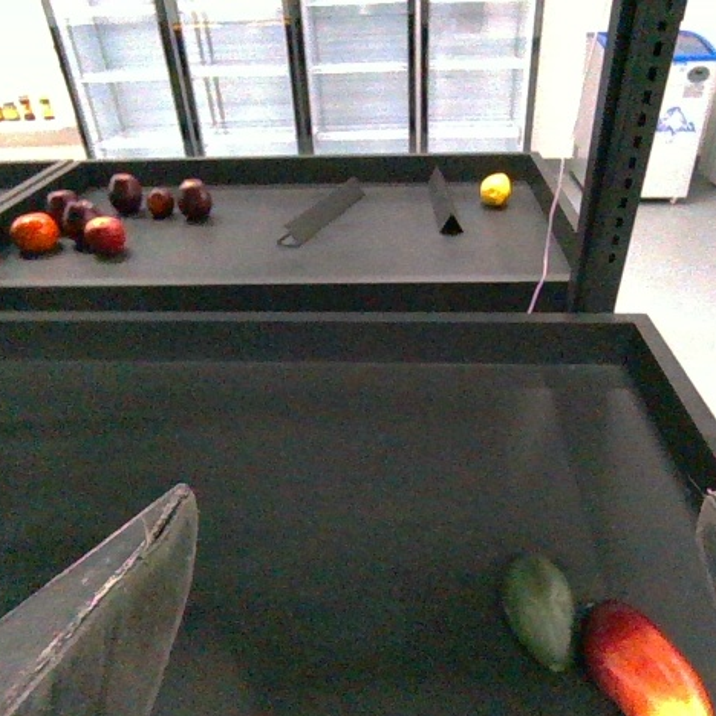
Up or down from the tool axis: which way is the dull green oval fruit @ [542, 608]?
Go down.
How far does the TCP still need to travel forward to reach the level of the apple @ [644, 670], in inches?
It's 7.5 inches.
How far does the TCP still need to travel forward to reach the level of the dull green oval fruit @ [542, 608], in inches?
It's 9.8 inches.
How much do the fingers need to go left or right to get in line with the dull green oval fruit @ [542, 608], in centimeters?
10.7 centimeters to the right, approximately.
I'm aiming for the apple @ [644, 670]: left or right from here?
Going by the photo, right.
